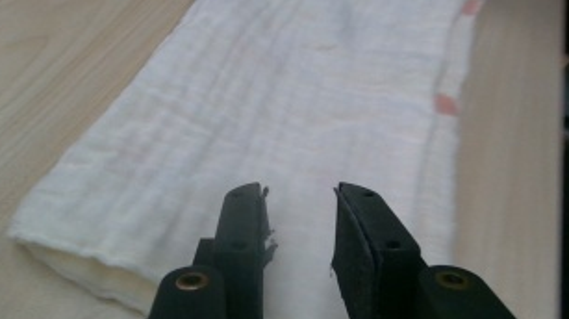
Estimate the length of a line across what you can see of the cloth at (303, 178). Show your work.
Actual size ≈ 15.8 cm
Edges: (68, 150), (453, 196)
Size in pixels = √((453 − 68)² + (196 − 150)²) = 388 px
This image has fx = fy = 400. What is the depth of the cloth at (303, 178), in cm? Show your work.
Distance from the camera = focal length × actual size / size in pixels = 400 × 15.8 / 388 = 16.3 cm
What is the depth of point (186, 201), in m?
0.15
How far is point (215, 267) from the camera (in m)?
0.07
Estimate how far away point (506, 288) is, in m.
0.15
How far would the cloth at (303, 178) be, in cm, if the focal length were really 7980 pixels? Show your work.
Distance from the camera = focal length × actual size / size in pixels = 7980 × 15.8 / 388 = 325.0 cm
